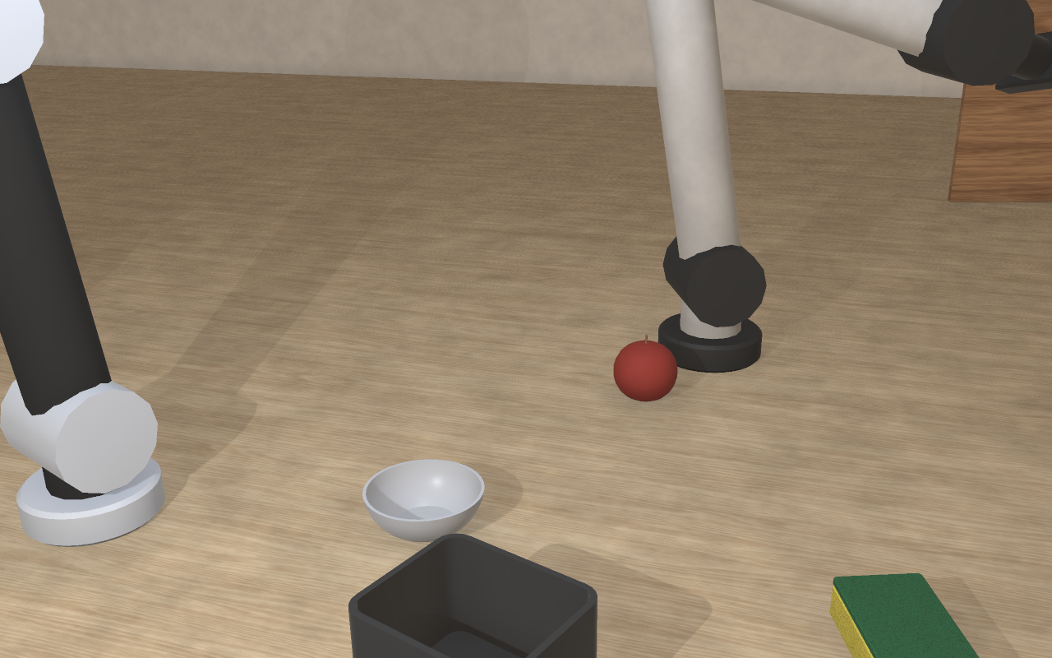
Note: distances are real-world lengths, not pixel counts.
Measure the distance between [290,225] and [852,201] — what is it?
1055 millimetres

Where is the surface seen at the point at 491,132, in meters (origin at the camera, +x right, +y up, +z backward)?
(-0.089, 0.501, -2.680)

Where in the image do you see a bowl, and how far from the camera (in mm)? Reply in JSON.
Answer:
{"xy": [423, 498], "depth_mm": 989}

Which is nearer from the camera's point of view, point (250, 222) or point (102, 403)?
point (102, 403)

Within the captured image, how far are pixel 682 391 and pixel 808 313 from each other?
12.68 inches

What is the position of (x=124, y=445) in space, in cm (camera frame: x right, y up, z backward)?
(-35.9, -10.4, -94.0)

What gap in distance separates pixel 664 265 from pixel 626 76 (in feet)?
7.095

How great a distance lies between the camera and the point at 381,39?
3.574 metres

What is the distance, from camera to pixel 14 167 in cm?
82.5

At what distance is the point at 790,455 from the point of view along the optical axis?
1076 millimetres

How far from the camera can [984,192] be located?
1.972m

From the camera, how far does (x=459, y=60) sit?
351.3 cm

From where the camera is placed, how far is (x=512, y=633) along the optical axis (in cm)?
78.2

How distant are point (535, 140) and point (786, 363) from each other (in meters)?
1.420

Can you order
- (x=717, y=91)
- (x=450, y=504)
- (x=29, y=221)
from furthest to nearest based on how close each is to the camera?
1. (x=717, y=91)
2. (x=450, y=504)
3. (x=29, y=221)

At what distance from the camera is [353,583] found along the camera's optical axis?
880 millimetres

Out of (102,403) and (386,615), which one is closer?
(386,615)

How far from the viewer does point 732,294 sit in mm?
1242
